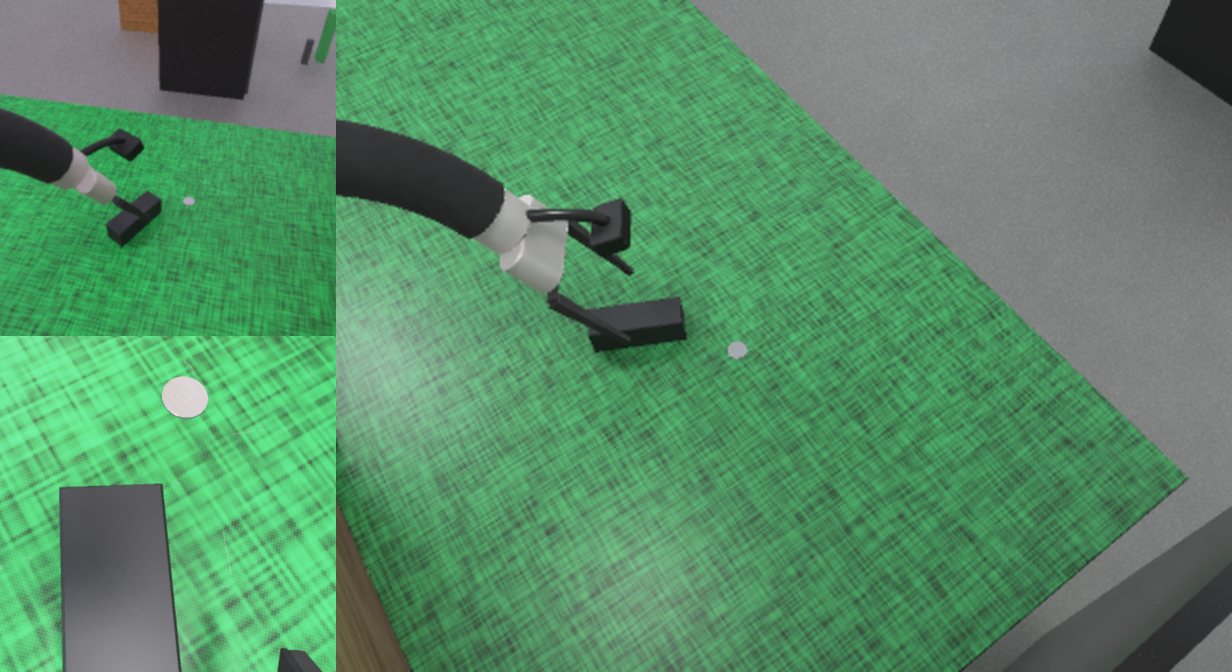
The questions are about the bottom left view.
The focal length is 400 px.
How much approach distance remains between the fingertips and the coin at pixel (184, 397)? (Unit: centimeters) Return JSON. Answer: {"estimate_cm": 12.2}
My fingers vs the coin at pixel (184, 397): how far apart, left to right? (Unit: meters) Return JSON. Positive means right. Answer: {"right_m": 0.038}
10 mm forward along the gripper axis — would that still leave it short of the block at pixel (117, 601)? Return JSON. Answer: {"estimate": true}
